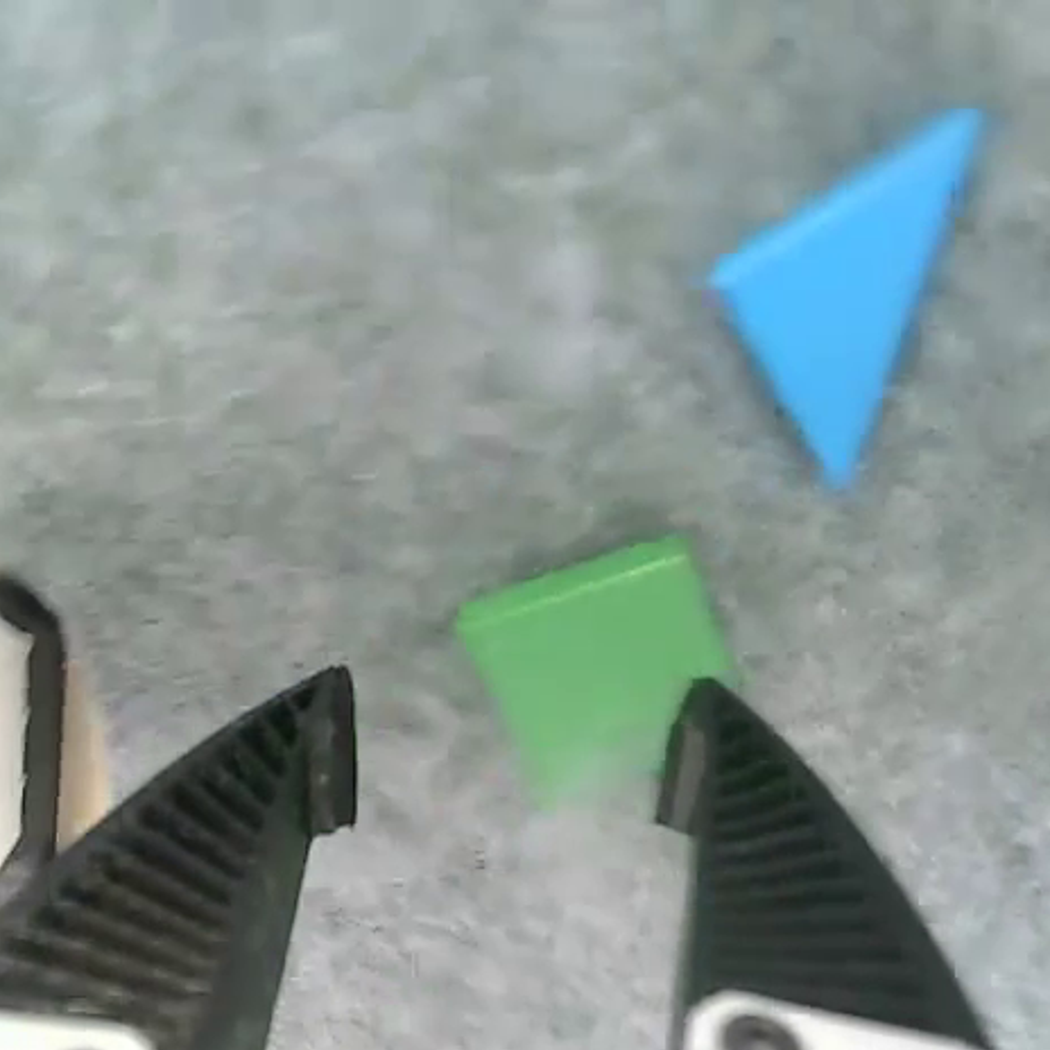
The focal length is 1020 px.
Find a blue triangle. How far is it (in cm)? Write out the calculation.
Position in the image: (822, 293)
Opposite edges: (751, 240), (917, 302)
Size in the image = sqrt((917 - 751)^2 + (302 - 240)^2) = 177 px
Actual size: about 2.2 cm
Depth = focal length * actual size / size in the image = 1020 * 2.2 / 177 = 12.7 cm
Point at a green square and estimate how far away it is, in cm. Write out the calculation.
Position in the image: (589, 650)
Opposite edges: (500, 708), (719, 629)
Size in the image = sqrt((719 - 500)^2 + (708 - 629)^2) = 233 px
Actual size: about 3.5 cm
Depth = focal length * actual size / size in the image = 1020 * 3.5 / 233 = 15.3 cm
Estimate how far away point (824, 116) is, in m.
0.13
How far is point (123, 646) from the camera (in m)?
0.17
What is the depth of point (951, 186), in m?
0.12
